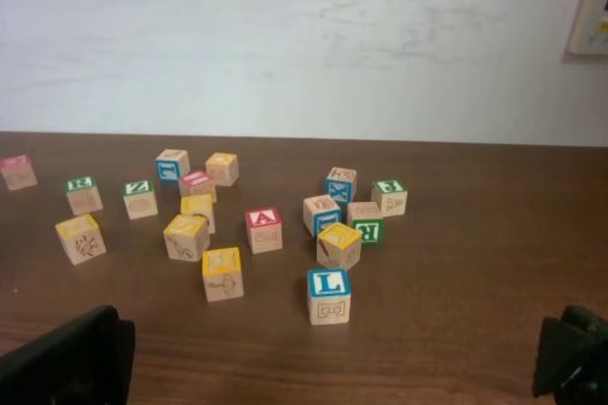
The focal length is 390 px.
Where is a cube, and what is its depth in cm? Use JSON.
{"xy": [326, 282], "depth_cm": 30.1}
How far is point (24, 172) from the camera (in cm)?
47.7
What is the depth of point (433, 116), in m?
0.61
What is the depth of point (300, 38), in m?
0.55
